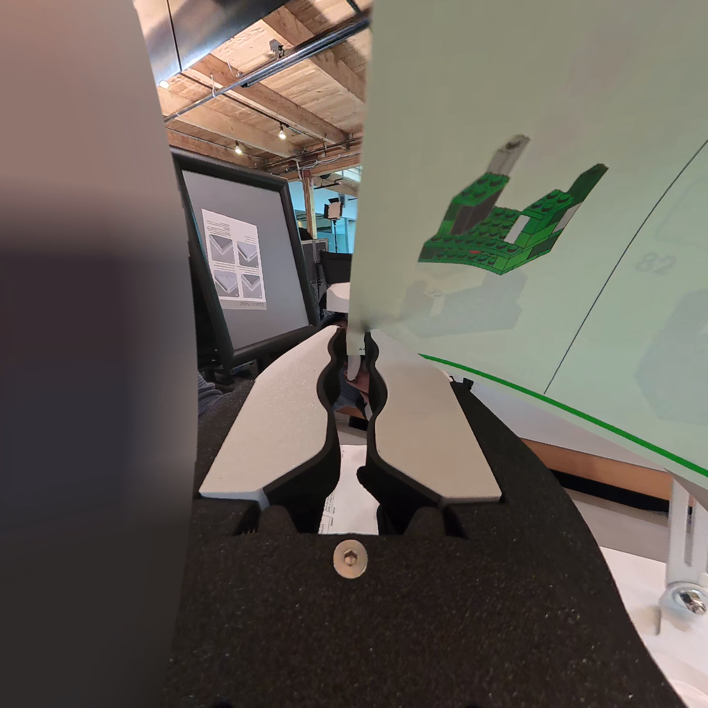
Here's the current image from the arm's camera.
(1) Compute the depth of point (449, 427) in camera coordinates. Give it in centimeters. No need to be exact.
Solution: 8
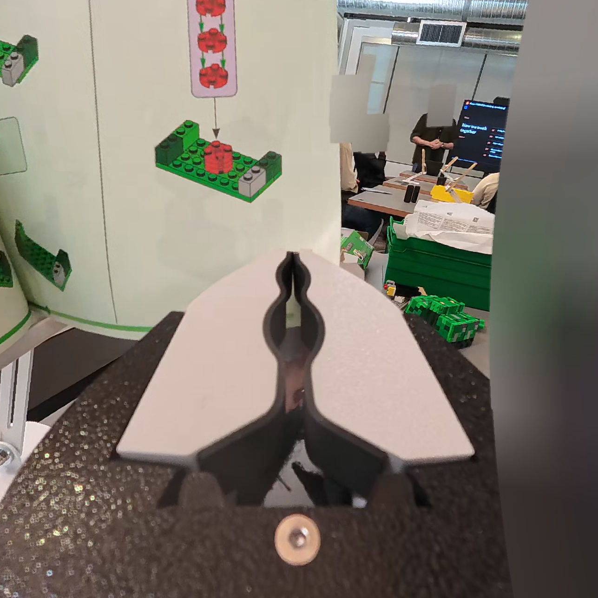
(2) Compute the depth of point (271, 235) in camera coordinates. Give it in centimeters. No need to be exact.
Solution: 14
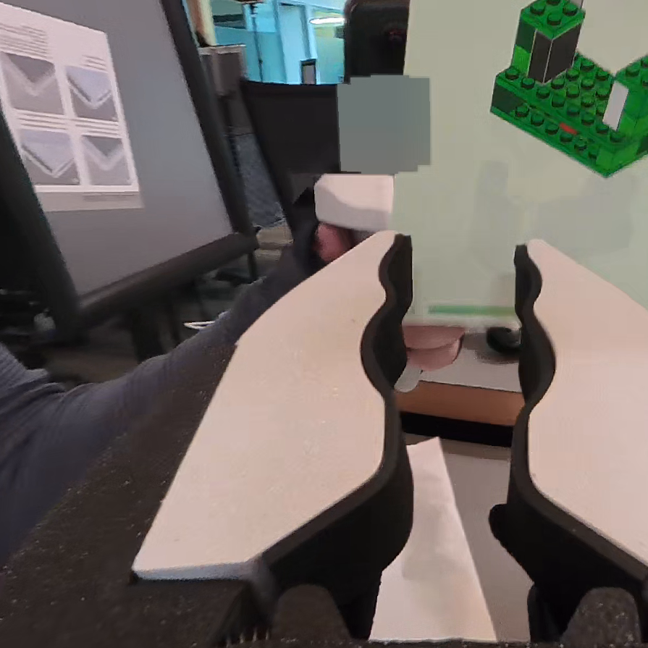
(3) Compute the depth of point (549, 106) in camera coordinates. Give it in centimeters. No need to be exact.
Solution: 14
